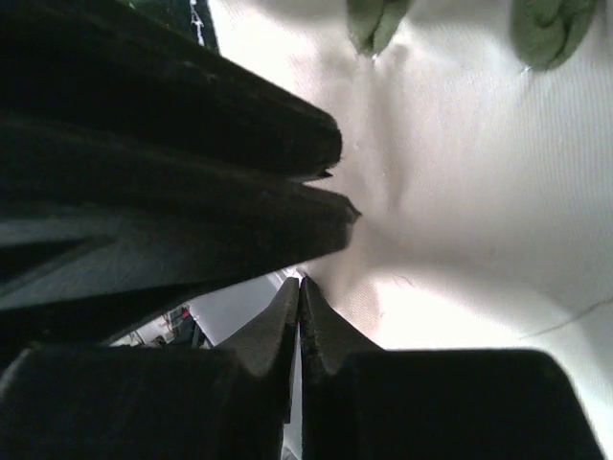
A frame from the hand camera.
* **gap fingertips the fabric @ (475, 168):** 3 inches.
